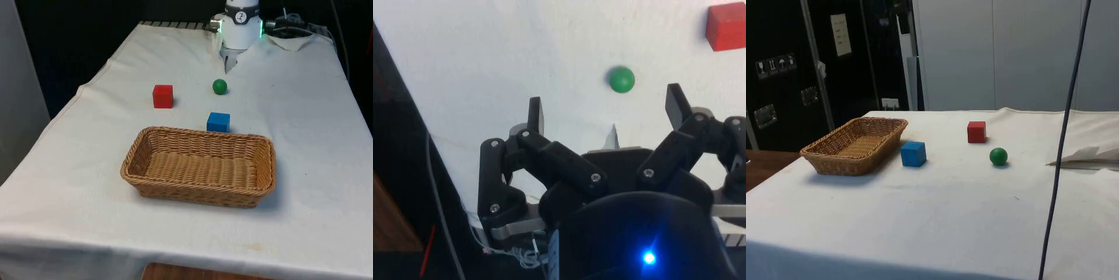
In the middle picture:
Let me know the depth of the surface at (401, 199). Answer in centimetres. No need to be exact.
Approximately 109 cm.
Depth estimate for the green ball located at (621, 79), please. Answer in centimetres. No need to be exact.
Approximately 58 cm.
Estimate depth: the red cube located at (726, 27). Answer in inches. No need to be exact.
Approximately 20 in.
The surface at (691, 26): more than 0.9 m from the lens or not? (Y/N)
N.
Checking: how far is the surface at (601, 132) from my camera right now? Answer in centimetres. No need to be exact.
Approximately 72 cm.
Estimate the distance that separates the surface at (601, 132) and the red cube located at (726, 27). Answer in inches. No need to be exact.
Approximately 12 in.
